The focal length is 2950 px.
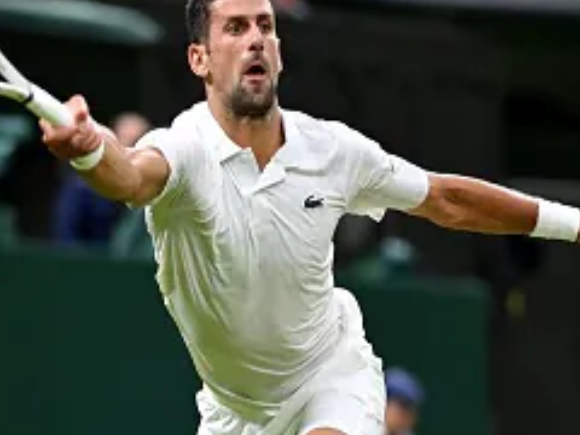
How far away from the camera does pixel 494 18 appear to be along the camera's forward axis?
74.4ft

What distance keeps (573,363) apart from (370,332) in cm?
418

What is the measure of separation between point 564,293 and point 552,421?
3.28 feet

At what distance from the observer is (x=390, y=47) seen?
2135cm

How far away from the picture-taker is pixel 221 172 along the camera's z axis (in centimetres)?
836

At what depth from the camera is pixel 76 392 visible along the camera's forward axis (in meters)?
17.6

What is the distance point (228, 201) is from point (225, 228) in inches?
3.0

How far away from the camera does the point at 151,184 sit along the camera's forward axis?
7.89m

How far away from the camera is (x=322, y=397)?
28.4 ft

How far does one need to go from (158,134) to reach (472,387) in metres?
11.9

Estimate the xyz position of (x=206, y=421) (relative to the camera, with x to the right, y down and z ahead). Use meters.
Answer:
(-0.25, 0.62, 8.97)

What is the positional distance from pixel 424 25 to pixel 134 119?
5397 millimetres

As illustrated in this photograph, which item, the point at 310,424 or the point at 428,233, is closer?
the point at 310,424

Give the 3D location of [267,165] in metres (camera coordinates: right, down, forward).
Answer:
(-0.07, -0.15, 8.50)

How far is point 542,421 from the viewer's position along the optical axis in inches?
895

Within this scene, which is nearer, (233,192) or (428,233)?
(233,192)

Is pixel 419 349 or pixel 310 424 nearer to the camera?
pixel 310 424

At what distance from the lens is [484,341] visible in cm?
1998

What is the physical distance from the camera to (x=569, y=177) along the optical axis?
22.9m

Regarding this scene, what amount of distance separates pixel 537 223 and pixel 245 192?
1107mm

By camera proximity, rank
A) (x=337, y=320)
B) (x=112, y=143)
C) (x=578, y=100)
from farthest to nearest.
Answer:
(x=578, y=100) → (x=337, y=320) → (x=112, y=143)

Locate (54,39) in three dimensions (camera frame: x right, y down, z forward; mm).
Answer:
(-1556, -1172, 19507)

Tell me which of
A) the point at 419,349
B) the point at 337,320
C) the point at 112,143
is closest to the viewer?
the point at 112,143
